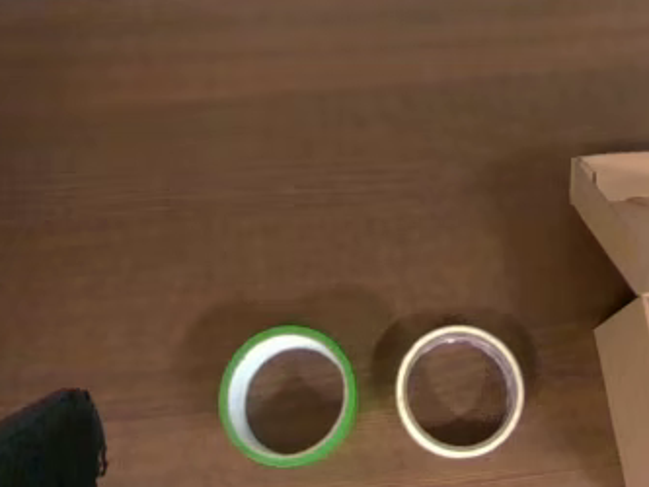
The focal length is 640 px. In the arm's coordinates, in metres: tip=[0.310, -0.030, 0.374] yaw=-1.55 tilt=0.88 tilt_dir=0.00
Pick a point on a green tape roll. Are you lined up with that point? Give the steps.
Green tape roll: at (287, 339)
Going straight down, the gripper lands at: (399, 471)
Error right in the image ≈ -0.081 m
Error up in the image ≈ 0.083 m
Image right, in the arm's axes = (cos(yaw), sin(yaw)) = (cos(-1.55), sin(-1.55)) = (0.021, -1.000)
Image up, in the arm's axes = (-sin(yaw), cos(yaw)) = (1.000, 0.021)
Move = error right × image right + error up × image up = -0.081 × (0.021, -1.000) + 0.083 × (1.000, 0.021) = (0.081, 0.083) m
Goal = tip + move = (0.310, -0.030) + (0.081, 0.083) = (0.391, 0.053) m
Distance to move = √(0.081² + 0.083²) = 0.116 m
Lined up (within 0.02 m)? 0.116 ≥ 0.02, so no
